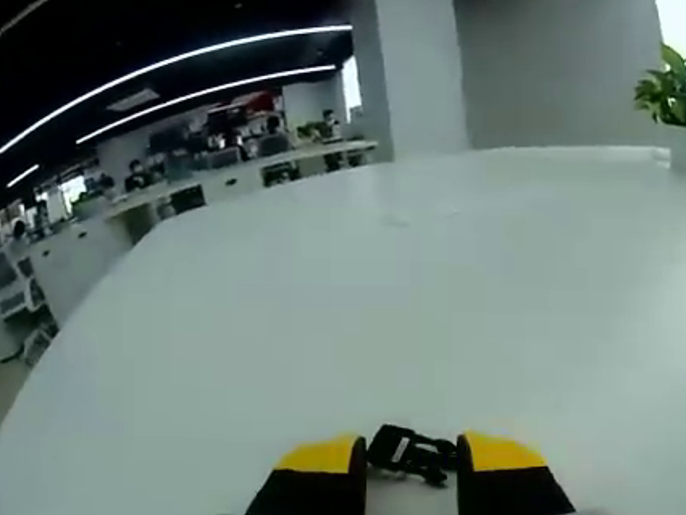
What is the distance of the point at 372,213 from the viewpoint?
0.438 meters

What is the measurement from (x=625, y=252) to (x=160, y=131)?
5.750 m

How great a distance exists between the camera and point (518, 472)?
66 mm

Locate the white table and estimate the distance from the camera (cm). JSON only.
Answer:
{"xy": [515, 276], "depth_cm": 22.5}

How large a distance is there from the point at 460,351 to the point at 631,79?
2640 millimetres

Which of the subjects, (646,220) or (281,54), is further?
(281,54)

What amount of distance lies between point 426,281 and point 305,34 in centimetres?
534.4

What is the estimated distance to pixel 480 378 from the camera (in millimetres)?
144

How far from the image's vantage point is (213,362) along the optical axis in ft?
0.643

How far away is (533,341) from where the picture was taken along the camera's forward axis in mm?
157

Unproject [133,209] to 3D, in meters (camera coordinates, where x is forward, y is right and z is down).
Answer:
(2.294, -1.663, -0.395)

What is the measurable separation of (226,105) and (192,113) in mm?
553

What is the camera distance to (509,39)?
8.006 feet

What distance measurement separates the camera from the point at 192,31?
10.747ft

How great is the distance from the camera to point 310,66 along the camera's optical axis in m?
4.685

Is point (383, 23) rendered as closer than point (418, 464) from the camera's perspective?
No

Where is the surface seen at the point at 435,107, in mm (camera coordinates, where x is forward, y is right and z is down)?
(2505, 701, -1231)

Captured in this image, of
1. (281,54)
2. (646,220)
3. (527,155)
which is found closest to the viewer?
(646,220)
